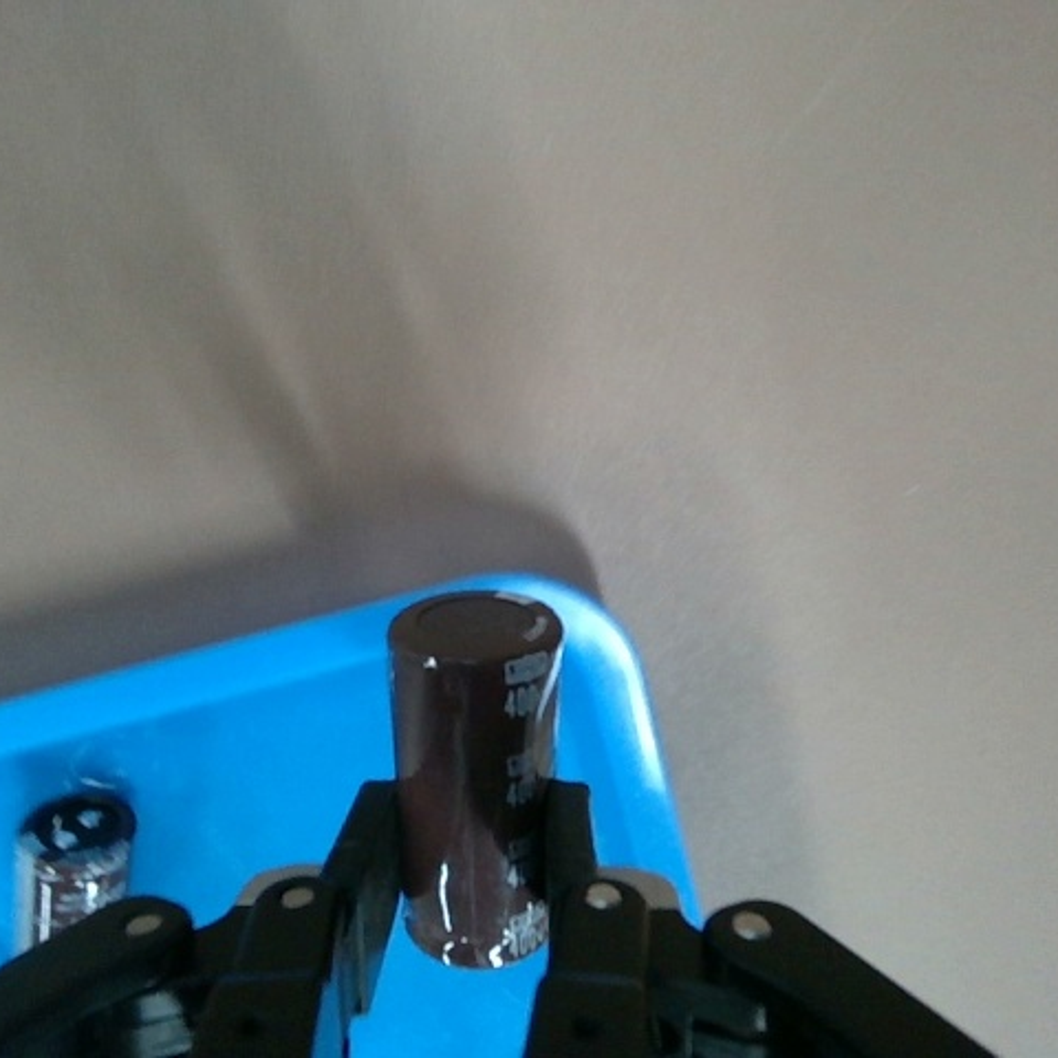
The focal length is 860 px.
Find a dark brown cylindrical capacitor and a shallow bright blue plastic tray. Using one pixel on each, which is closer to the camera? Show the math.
Dark brown cylindrical capacitor: pixel (477, 655), depth ≈ 13.2 cm
Shallow bright blue plastic tray: pixel (241, 743), depth ≈ 24.5 cm
Comparison: 13.2 < 24.5
Closer to the camera: dark brown cylindrical capacitor
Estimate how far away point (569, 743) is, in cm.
25.0
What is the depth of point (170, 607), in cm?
23.3
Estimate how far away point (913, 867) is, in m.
0.285
